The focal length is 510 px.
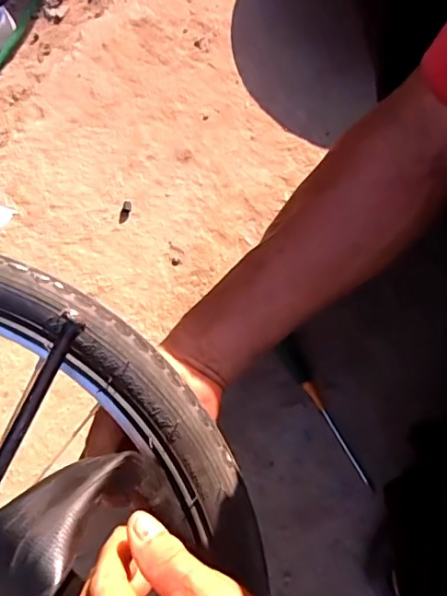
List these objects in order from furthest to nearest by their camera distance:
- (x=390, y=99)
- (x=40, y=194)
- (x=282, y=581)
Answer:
(x=40, y=194)
(x=282, y=581)
(x=390, y=99)

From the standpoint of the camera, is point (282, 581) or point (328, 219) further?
point (282, 581)

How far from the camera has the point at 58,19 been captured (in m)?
0.695

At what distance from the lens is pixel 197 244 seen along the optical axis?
0.625 m

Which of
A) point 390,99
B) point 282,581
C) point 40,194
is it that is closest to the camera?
point 390,99

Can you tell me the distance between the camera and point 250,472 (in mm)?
565

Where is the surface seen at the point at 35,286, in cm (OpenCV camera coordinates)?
(-12.0, -0.8, 32.4)

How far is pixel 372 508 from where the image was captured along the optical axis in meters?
0.555

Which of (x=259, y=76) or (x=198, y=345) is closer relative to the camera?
(x=198, y=345)

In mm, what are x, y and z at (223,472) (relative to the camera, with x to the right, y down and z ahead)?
(0, 111, 336)

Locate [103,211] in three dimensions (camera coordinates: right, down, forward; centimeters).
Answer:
(-15.0, -10.8, 63.1)

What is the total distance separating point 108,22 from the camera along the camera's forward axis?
68.4 centimetres

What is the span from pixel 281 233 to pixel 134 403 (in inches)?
6.44

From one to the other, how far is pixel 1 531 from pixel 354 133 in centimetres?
33.2

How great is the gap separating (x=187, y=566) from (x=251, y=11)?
0.683 metres

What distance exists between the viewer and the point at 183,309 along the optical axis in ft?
1.983

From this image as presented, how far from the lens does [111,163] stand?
643mm

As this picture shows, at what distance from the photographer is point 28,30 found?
693 millimetres

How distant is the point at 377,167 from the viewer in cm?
36.1

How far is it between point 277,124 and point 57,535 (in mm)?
556

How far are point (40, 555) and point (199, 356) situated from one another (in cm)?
18.2

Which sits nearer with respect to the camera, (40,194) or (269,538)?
(269,538)

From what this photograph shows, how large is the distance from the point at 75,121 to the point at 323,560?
590 millimetres
